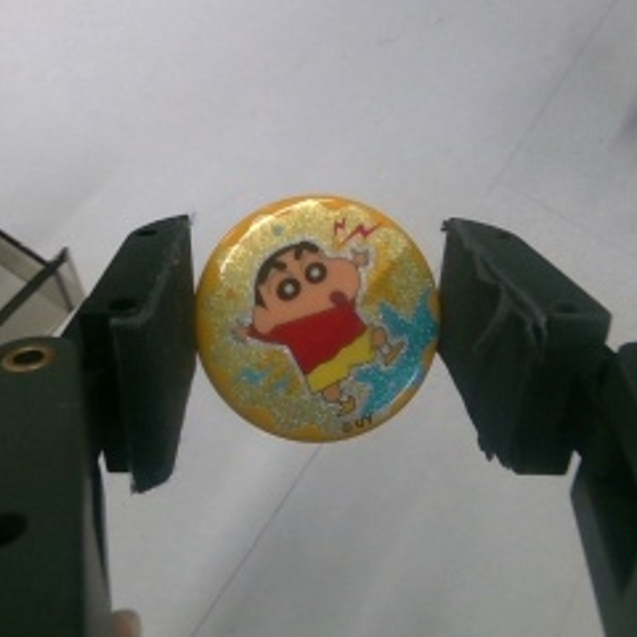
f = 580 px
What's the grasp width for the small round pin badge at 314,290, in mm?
About 39 millimetres.
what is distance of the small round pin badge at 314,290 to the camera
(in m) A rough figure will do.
About 0.09 metres.
